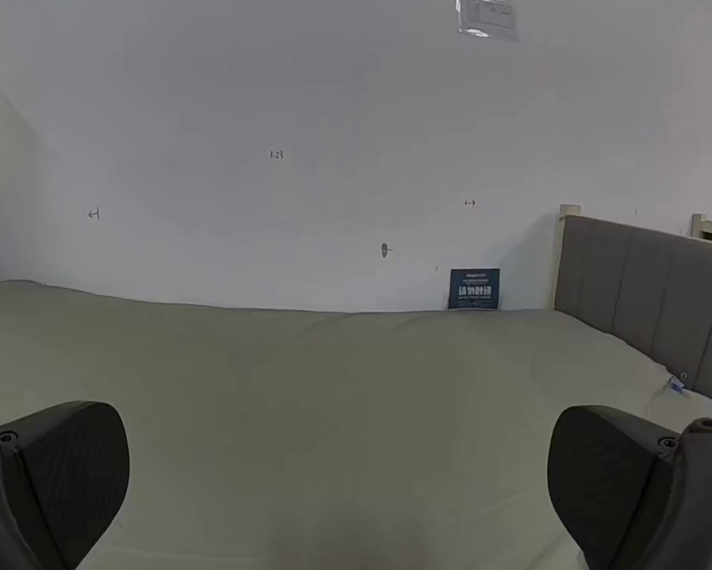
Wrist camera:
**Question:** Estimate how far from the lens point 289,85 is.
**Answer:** 102.0 centimetres

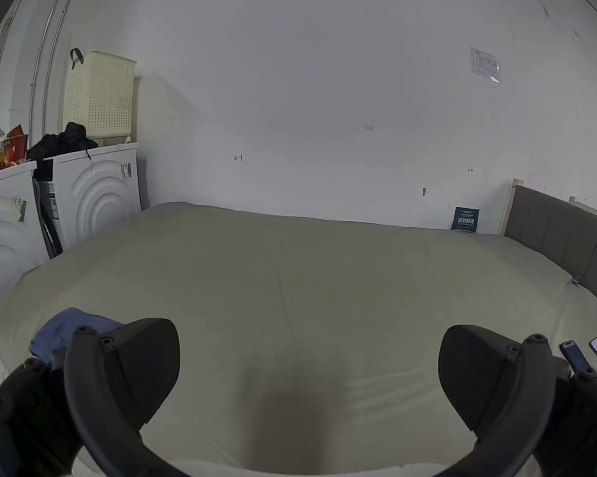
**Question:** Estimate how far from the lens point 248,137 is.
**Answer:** 109.1 centimetres

